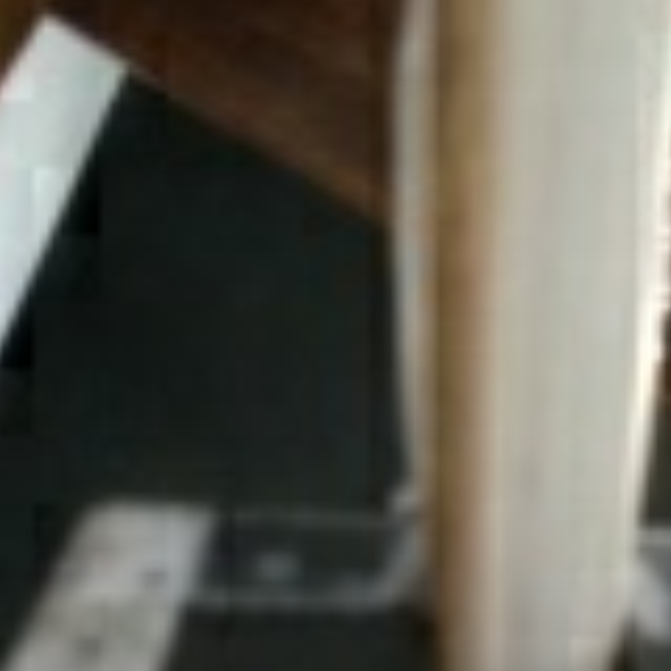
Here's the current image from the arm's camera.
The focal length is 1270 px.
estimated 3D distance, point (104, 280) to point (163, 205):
2.3 in
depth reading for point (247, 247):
25.6 in
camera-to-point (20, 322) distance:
20.5 in
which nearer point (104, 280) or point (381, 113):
point (381, 113)
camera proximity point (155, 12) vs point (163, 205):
point (155, 12)
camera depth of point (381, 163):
14.6 in
